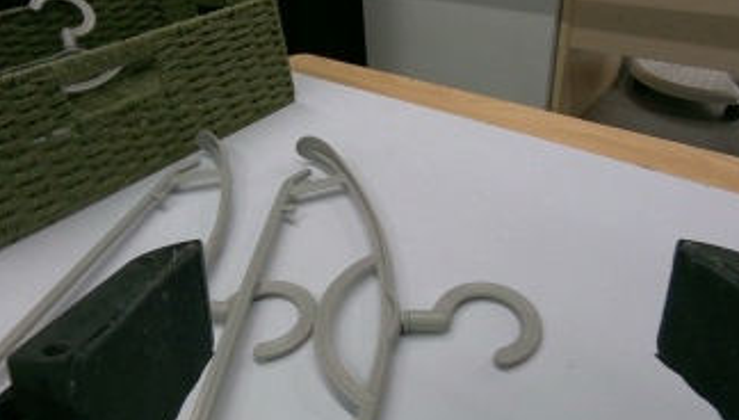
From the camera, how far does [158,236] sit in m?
0.401

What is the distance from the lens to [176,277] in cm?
7.8

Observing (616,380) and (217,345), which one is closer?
(616,380)

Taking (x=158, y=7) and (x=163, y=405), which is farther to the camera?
(x=158, y=7)

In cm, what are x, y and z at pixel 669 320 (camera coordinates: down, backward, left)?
(2.0, -8.8, -5.5)

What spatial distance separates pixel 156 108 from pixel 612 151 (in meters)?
0.420

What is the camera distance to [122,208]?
437 mm

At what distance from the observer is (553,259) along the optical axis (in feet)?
1.083

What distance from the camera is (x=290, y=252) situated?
0.367 meters

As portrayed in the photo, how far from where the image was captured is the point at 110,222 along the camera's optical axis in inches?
16.59

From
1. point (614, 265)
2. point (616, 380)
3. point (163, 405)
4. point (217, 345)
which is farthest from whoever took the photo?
point (614, 265)

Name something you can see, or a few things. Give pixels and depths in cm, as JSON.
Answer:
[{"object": "basket", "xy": [78, 103], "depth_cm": 43.7}]

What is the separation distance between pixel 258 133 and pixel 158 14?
0.278 metres

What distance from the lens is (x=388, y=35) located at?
68.50 inches

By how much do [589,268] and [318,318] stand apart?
18.0cm

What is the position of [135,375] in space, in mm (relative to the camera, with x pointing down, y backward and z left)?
(22, -67, 31)

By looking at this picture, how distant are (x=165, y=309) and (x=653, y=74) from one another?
1928mm

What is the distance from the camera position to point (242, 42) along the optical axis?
1.690ft
